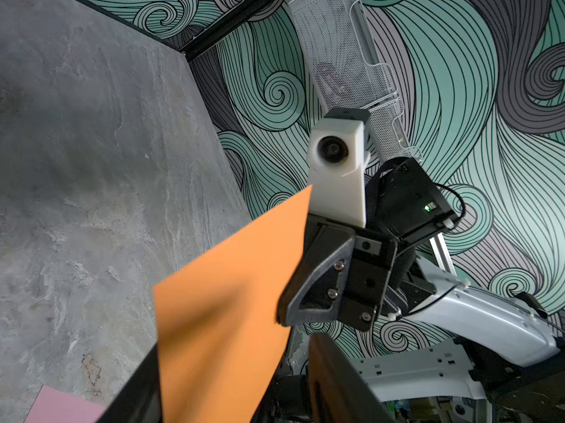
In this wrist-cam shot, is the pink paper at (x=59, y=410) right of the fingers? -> no
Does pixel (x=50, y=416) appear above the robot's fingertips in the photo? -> no
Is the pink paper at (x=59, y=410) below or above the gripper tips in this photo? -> below
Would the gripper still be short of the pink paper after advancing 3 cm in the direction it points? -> yes
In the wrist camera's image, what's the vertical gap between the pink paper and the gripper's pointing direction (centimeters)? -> down 17.2 cm
